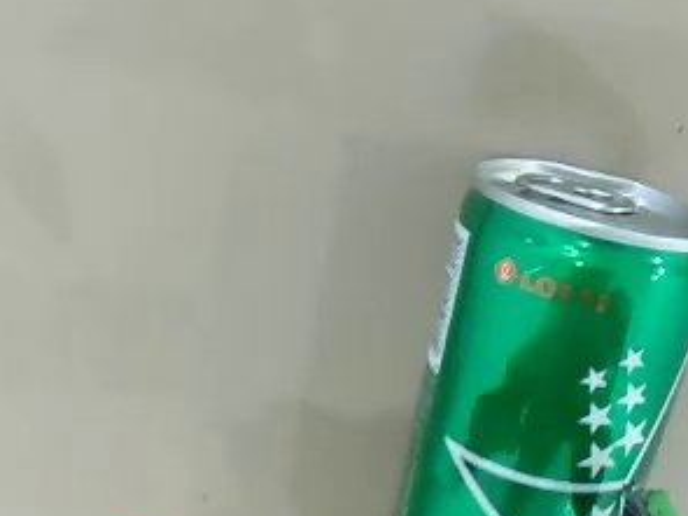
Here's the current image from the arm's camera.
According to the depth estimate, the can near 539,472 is 14.5 centimetres from the camera.
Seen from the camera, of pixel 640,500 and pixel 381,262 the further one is pixel 381,262.
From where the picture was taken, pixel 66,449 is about 22.3 centimetres away.
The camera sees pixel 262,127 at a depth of 18.7 centimetres.
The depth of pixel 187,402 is 21.1 centimetres.
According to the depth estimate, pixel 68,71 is 19.2 centimetres from the camera.
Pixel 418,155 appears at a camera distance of 18.2 centimetres.
